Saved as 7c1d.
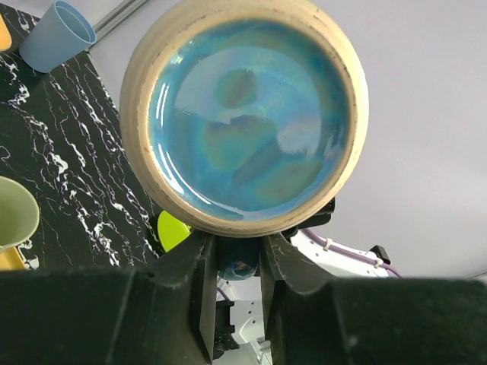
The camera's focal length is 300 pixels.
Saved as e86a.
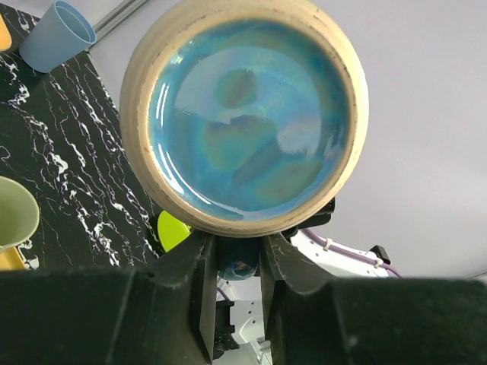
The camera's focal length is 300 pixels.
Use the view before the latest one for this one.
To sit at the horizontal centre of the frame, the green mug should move right.
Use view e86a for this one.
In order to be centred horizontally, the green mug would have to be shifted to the right.
